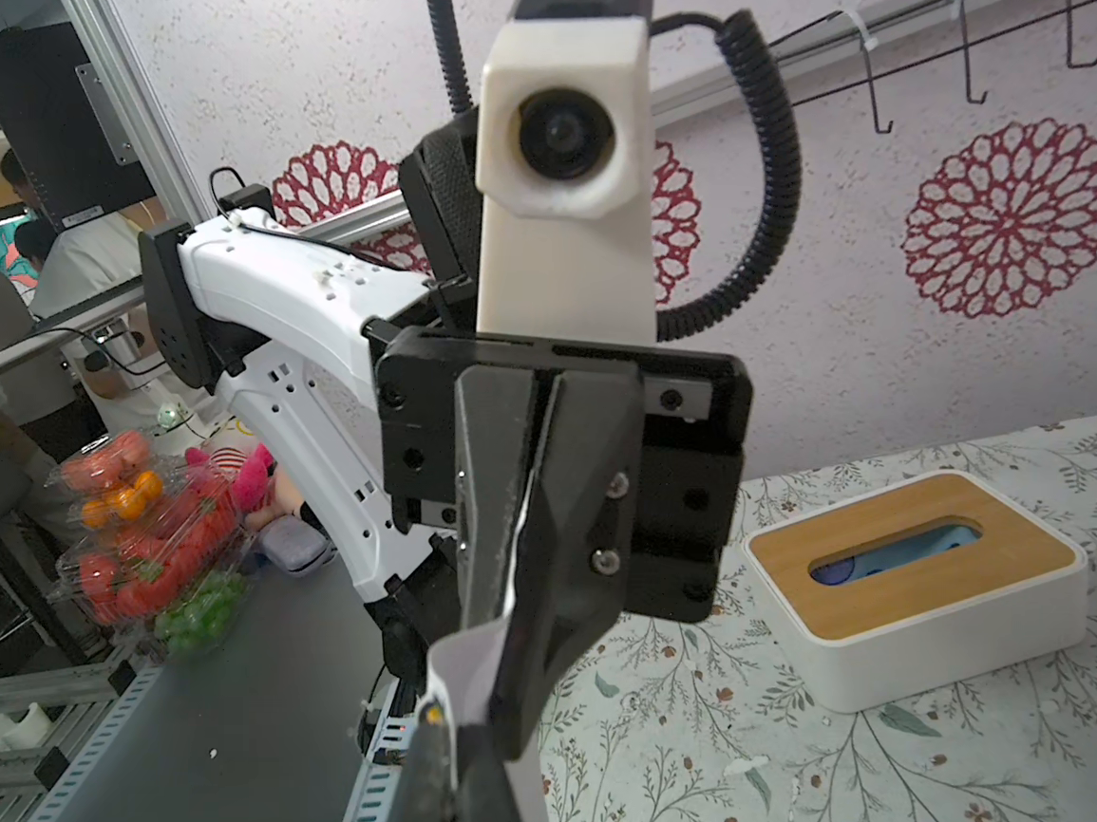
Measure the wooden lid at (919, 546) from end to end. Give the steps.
Real size ≈ 17.2 cm
Endpoints: (779, 592), (1021, 514)
Size in pixels = √((1021 − 779)² + (592 − 514)²) = 254 px
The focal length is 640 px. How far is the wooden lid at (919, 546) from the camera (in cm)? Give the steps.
Distance from the camera = focal length × real size / size in pixels = 640 × 17.2 / 254 = 43.3 cm
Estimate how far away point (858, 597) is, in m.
0.438
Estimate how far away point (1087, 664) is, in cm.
40.5
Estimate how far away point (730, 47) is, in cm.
11.4
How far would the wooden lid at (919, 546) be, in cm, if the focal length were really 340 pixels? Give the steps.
Distance from the camera = focal length × real size / size in pixels = 340 × 17.2 / 254 = 23.0 cm
